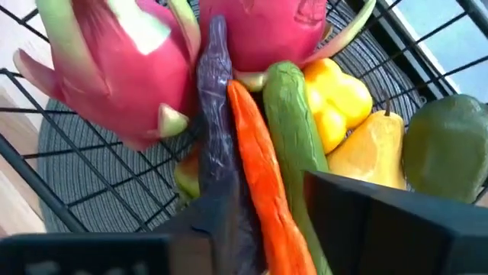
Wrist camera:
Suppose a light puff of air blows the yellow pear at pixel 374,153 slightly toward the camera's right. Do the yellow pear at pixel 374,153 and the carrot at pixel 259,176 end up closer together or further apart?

further apart

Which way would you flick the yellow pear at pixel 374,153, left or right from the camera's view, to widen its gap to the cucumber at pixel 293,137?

right

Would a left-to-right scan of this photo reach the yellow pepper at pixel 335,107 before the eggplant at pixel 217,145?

no

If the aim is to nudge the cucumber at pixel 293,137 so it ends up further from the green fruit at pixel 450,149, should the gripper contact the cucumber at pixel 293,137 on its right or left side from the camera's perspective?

right

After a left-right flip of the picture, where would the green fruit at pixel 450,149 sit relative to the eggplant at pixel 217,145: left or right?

left

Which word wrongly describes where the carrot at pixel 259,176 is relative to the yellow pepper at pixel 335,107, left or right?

right

